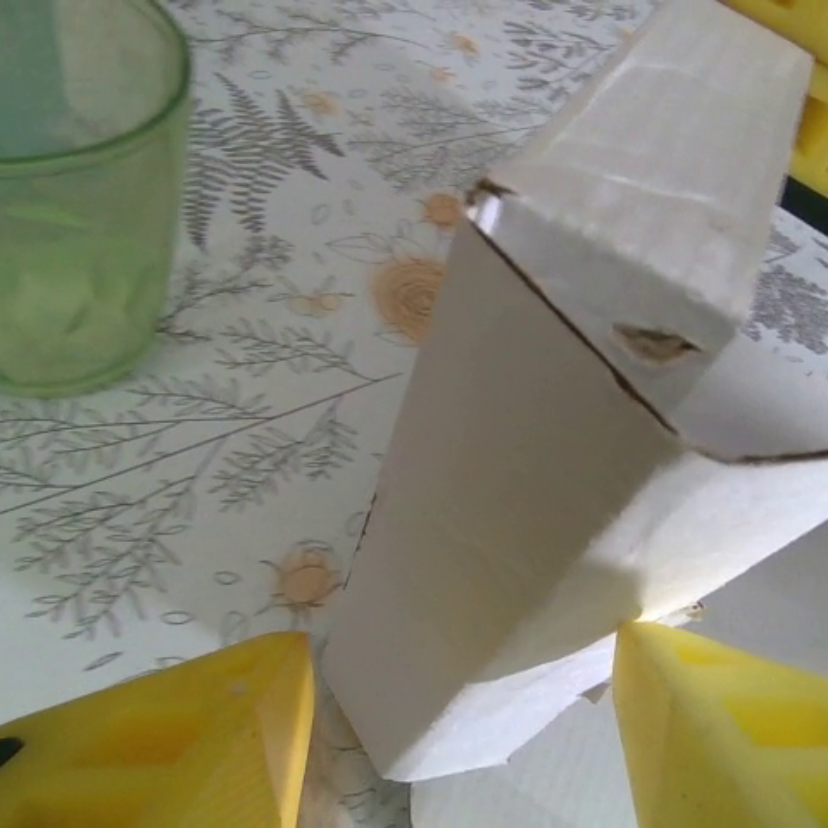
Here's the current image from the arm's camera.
Say how far the tool tip is from the pale beige-white cardboard paper box at column 549, row 520. Use m. Format: JSON -> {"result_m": 0.032}
